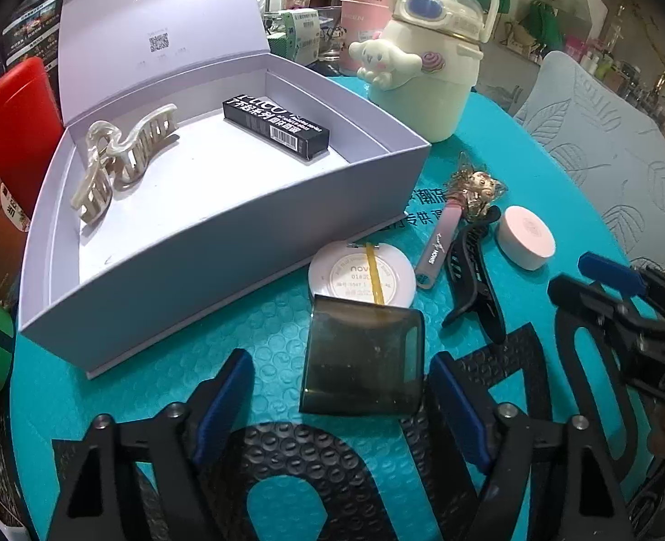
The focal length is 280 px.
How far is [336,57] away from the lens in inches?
16.07

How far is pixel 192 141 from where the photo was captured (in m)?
0.206

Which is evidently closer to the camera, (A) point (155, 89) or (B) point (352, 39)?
(A) point (155, 89)

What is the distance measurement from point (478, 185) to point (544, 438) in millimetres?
154

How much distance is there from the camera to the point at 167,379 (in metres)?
0.109

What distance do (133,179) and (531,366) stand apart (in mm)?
312

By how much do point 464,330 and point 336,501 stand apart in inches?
4.28

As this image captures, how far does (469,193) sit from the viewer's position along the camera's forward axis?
16.5cm

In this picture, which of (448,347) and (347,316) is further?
(448,347)

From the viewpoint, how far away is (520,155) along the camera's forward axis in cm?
27.4

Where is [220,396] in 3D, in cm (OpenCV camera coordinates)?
(-3.7, 4.1, 8.0)

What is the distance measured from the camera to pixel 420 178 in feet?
0.687

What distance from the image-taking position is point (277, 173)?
189mm

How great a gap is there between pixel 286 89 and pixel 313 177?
0.606 feet

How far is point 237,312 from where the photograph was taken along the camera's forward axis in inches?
5.20

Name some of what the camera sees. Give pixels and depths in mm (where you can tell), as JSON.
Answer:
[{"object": "black hair clip", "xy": [471, 271], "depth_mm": 135}, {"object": "white round compact", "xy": [362, 273], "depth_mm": 138}, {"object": "red canister", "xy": [14, 120]}, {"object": "pink tube", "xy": [440, 243], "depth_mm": 155}, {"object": "cream bottle", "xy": [430, 70], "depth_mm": 165}, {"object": "gold charm", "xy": [476, 188], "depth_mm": 161}]

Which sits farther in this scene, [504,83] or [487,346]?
[504,83]

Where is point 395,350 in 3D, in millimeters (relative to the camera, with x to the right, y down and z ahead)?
(23, 29, 95)
